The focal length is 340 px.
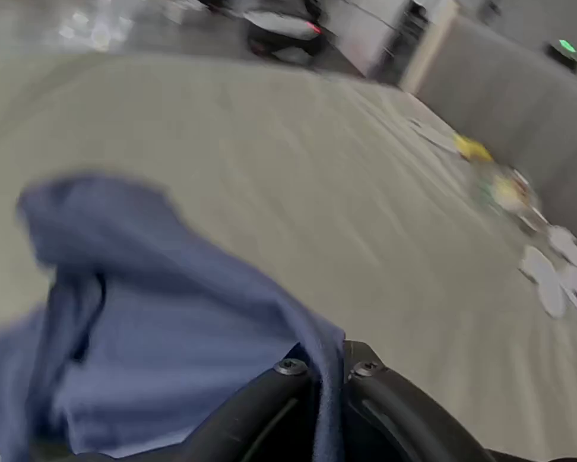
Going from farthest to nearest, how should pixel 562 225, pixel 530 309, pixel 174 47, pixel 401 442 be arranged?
pixel 174 47, pixel 562 225, pixel 530 309, pixel 401 442

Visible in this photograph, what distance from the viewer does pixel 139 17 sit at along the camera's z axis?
2536 mm

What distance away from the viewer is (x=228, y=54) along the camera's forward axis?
2324 millimetres

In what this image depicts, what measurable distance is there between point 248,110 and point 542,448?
0.721m

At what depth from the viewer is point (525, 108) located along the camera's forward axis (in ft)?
2.187

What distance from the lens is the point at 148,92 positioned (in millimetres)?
574

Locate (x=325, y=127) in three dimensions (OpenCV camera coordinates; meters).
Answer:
(0.075, -0.216, 0.679)

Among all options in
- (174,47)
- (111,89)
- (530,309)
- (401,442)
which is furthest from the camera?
(174,47)

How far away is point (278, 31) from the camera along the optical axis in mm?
2197

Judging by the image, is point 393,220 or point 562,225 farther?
point 562,225

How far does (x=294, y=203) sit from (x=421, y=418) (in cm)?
40.8

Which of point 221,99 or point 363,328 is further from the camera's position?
point 221,99

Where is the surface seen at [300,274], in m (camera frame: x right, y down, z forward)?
(0.013, 0.049, 0.379)

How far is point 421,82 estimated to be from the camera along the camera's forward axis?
38.11 inches

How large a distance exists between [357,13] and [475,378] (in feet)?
10.465

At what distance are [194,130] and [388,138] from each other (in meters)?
0.445

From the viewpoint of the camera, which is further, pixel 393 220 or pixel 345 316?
pixel 393 220

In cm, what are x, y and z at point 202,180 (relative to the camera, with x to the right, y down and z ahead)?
(-11.6, -6.5, 44.4)

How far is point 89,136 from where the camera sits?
0.436m

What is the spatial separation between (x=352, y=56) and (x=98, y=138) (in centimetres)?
280.8

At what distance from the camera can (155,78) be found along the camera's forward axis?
62.3cm

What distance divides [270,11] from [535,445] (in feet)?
9.566

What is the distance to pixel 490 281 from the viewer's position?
0.469m
